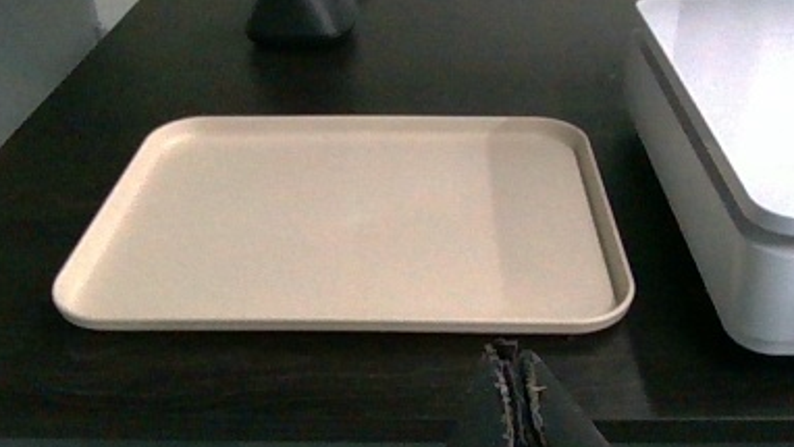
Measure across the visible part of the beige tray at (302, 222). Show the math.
True span ≈ 29.9 cm
Endpoints: (95, 221), (614, 226)
Span in the image = sqrt((614 - 95)^2 + (226 - 221)^2) = 519 px
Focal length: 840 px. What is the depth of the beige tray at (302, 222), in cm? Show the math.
Depth = focal length * true span / span in the image = 840 * 29.9 / 519 = 48.4 cm
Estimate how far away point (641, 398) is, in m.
0.379
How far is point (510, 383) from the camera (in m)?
0.090
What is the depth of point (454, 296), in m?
0.440
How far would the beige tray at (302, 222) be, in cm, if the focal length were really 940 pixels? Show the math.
Depth = focal length * true span / span in the image = 940 * 29.9 / 519 = 54.2 cm
